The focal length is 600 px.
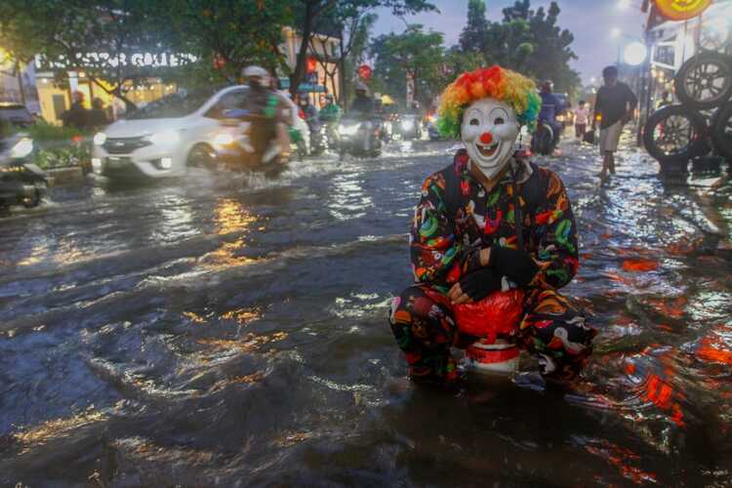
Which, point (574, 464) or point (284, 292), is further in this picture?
point (284, 292)

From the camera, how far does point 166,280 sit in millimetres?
4660

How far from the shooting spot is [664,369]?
2.83 meters

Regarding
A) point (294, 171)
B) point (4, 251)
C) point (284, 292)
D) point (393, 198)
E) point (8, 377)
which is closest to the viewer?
point (8, 377)

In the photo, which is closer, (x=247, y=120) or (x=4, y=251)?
(x=4, y=251)

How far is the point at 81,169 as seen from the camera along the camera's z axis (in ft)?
41.4

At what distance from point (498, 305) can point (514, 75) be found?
1043mm

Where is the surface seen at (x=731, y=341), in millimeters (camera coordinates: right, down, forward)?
(1900, 505, 3105)

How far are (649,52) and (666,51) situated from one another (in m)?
8.67

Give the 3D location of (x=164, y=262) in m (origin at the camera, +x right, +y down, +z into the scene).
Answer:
(-1.77, 0.16, 5.25)

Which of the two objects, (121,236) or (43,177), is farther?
(43,177)

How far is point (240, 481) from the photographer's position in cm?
209

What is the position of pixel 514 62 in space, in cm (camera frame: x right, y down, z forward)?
(1537, -1869, 6169)

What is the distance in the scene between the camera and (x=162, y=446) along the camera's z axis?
2346 mm

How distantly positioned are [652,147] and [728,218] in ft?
12.8

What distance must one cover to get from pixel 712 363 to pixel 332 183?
8317 millimetres

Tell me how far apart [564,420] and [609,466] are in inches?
13.1

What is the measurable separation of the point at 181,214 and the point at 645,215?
5530 millimetres

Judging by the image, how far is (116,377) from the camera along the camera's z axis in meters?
2.98

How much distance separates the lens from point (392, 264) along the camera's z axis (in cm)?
495

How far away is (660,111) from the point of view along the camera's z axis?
9648 mm

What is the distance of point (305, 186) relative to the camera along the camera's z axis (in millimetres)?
10227

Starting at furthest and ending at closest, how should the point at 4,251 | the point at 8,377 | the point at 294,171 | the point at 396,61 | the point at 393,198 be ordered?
the point at 396,61, the point at 294,171, the point at 393,198, the point at 4,251, the point at 8,377
